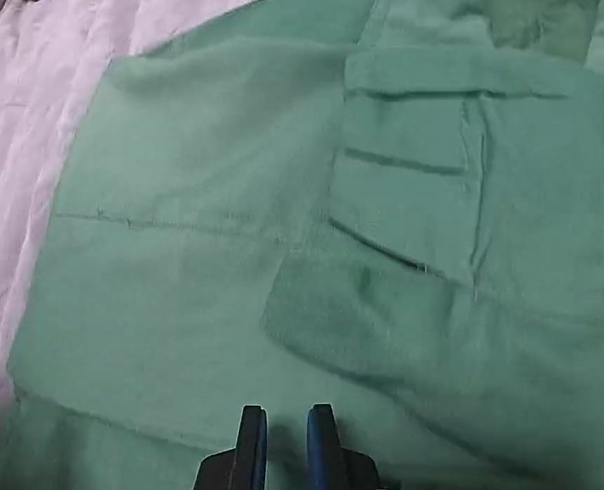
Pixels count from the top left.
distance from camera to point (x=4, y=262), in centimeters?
It's about 25.2 centimeters away.

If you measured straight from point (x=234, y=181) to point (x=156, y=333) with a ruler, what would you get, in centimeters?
I get 6.8 centimeters.

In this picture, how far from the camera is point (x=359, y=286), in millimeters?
140 millimeters.

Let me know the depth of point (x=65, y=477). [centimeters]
Its depth is about 14.7 centimeters.

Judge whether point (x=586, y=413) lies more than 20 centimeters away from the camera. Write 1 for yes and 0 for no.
0

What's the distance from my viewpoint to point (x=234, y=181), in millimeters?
About 172 millimeters.

